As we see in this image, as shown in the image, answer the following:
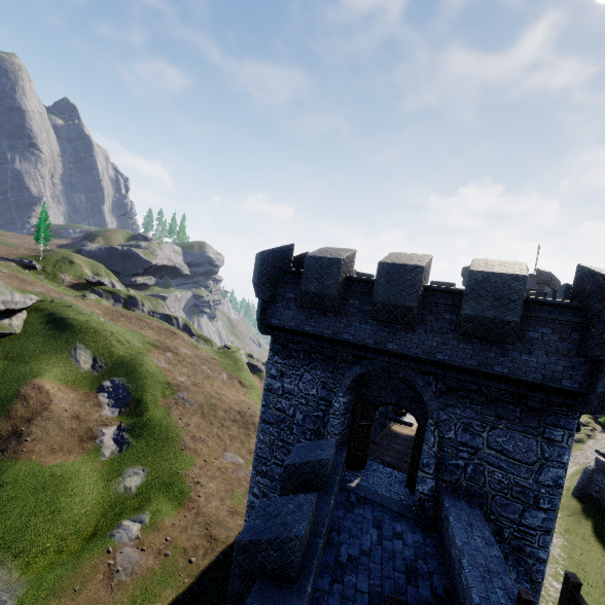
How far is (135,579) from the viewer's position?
17126 millimetres

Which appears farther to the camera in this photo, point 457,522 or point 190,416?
point 190,416

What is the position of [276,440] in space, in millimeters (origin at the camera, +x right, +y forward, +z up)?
(-1022, 12765, -5471)

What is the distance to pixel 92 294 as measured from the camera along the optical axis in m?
52.5

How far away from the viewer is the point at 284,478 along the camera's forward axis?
8.94 meters

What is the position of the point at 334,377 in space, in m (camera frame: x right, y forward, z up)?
(1.17, 11.69, -2.70)

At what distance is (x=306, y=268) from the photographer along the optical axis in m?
11.3

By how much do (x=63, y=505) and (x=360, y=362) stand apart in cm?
2389

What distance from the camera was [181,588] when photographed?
16.9m

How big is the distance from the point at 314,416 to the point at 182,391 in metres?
28.9

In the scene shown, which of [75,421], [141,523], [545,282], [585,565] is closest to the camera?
[141,523]

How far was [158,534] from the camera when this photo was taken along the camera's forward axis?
787 inches

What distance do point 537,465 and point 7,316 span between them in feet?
165

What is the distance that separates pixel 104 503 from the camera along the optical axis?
2284cm

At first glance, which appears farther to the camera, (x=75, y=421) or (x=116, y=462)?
(x=75, y=421)

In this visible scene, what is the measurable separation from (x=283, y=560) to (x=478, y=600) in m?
3.84

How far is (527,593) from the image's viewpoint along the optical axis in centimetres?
507

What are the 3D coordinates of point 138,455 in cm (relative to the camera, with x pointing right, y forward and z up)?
(-1388, 2743, -1301)

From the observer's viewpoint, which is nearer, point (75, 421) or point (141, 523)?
point (141, 523)

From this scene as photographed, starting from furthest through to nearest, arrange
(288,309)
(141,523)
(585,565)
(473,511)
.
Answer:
(585,565), (141,523), (288,309), (473,511)

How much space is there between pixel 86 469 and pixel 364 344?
86.8ft

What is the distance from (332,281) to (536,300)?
18.4 ft

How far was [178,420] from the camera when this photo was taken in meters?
31.9
